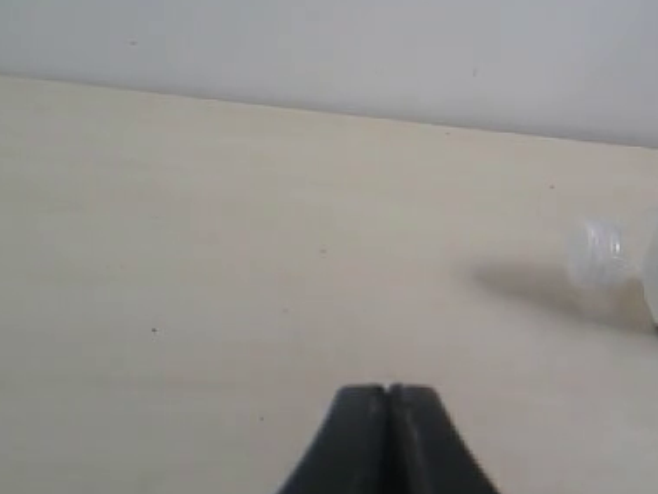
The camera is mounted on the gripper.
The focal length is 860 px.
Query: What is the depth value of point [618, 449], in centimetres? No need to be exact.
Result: 43 cm
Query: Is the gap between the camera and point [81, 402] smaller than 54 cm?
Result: Yes
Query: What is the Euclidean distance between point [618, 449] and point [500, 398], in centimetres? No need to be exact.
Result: 6 cm
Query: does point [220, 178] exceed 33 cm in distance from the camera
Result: Yes
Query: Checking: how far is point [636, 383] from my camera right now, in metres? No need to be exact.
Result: 0.47 m
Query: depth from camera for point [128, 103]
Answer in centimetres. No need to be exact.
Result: 61 cm
